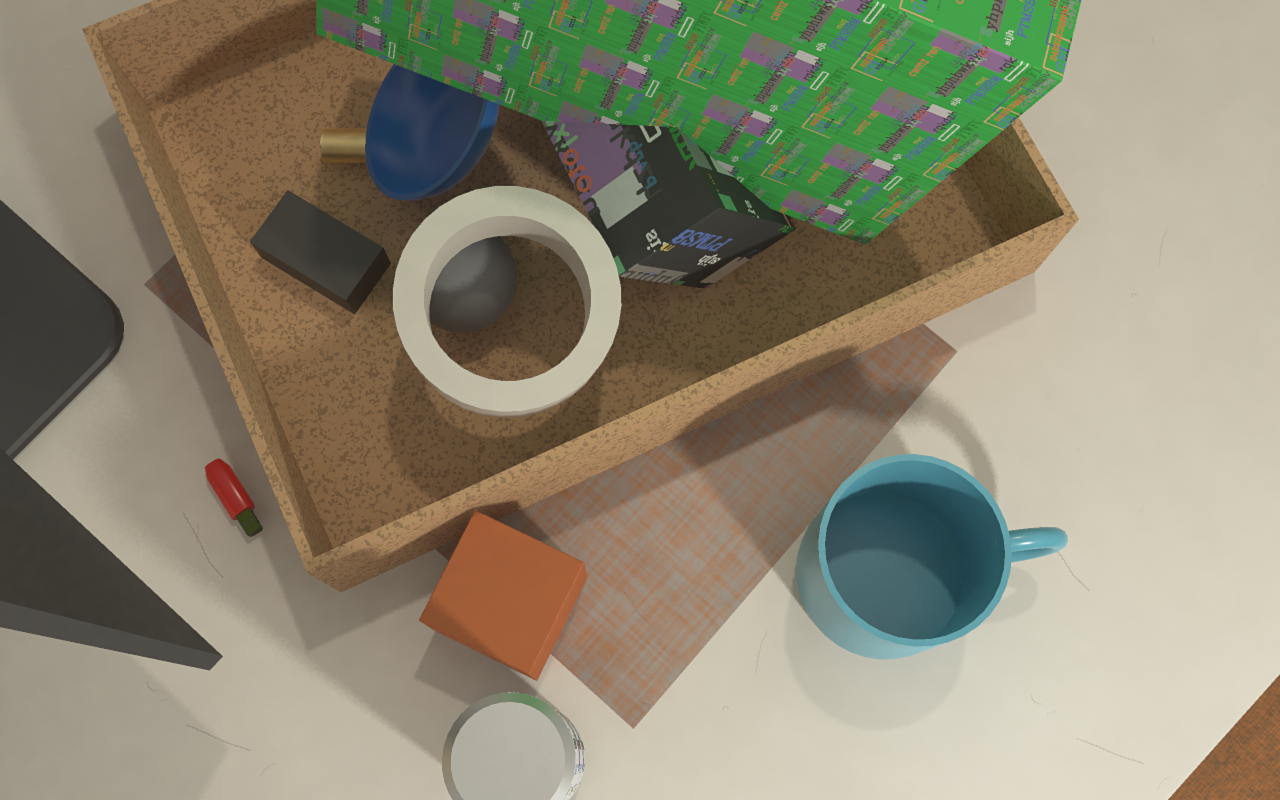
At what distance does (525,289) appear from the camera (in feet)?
2.387

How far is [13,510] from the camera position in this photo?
1.673ft

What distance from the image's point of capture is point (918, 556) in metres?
0.692

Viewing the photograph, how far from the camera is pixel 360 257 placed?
2.315 ft

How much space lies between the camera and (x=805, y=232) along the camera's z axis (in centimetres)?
73.7

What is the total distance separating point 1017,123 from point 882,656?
0.884ft

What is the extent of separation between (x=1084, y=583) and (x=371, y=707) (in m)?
0.362

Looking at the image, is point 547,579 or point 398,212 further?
point 398,212

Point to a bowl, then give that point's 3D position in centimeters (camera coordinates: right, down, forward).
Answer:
(424, 135), at (-11.4, -14.0, 72.6)

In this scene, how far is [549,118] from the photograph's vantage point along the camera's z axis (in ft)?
2.173

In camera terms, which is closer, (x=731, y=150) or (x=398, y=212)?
(x=731, y=150)

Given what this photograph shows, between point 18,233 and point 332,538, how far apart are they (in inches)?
9.31

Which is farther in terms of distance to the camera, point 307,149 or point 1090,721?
point 307,149

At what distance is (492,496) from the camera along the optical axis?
643 mm

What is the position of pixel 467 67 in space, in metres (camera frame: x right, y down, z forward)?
(-0.080, -0.154, 0.637)

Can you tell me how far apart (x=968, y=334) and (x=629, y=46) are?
259mm

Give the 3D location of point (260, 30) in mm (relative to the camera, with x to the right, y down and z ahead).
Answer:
(-205, -200, 742)

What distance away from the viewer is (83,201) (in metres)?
0.741
